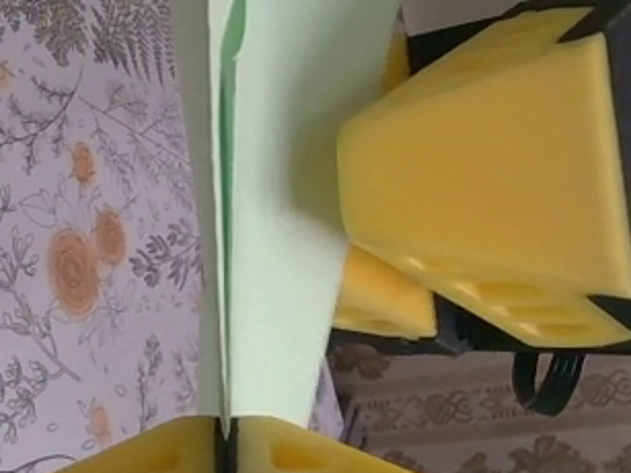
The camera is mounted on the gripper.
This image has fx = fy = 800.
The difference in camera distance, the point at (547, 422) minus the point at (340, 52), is 0.60m.
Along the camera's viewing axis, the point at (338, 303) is 0.13m out.
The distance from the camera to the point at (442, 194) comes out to 0.10m.
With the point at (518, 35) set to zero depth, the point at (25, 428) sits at 0.18m.
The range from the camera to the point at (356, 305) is 0.13m.
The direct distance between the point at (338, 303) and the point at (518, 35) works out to 0.05m.
